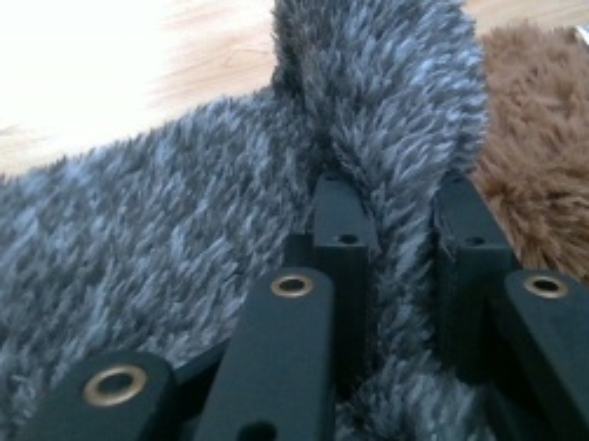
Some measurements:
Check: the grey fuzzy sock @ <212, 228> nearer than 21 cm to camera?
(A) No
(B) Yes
(B)
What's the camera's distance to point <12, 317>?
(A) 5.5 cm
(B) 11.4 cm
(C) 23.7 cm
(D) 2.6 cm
(B)
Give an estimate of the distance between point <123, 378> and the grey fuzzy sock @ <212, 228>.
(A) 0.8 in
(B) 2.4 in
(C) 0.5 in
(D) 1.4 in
(B)
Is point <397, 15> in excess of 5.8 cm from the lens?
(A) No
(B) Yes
(B)
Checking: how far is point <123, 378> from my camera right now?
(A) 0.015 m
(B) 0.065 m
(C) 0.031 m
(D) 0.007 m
(B)
